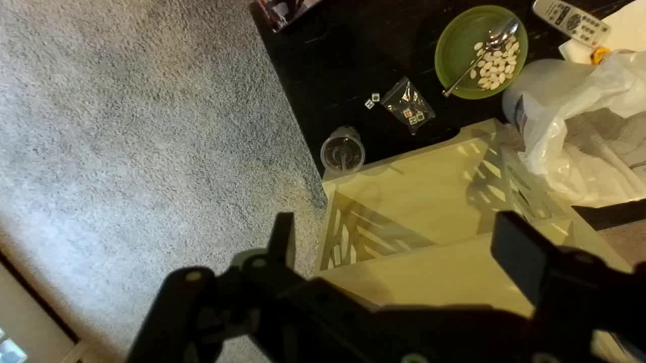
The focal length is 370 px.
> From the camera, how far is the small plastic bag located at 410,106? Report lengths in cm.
85.3 cm
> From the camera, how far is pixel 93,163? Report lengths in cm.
148.9 cm
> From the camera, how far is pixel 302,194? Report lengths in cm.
146.2 cm
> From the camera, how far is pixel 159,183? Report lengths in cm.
149.6 cm
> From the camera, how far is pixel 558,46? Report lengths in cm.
77.0 cm
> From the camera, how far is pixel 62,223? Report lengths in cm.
164.7 cm
